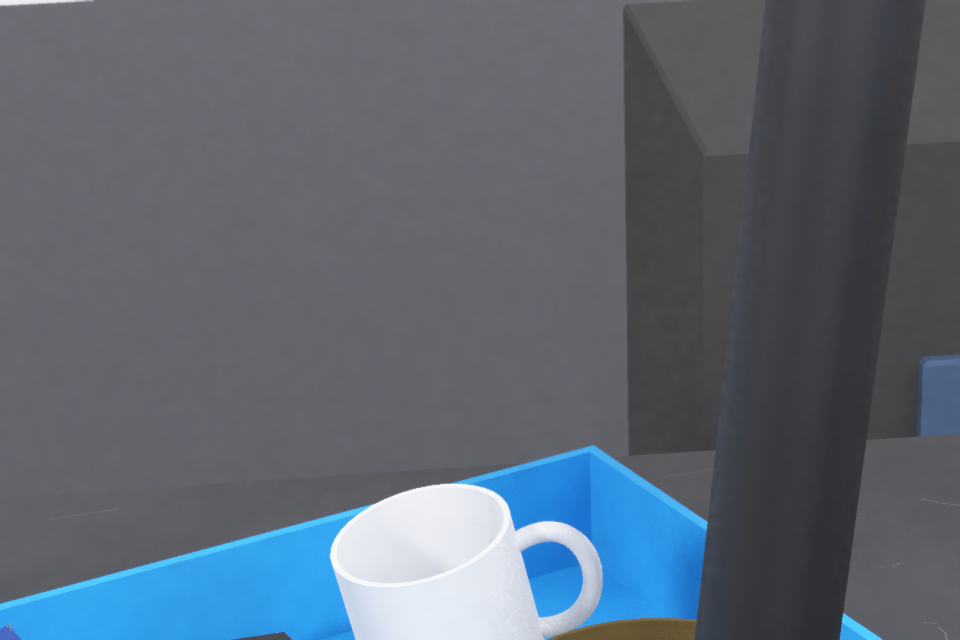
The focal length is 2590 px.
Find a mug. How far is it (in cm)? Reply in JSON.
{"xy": [462, 593], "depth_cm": 123.0}
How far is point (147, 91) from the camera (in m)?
4.869
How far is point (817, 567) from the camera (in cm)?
89.3
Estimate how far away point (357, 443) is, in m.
3.355
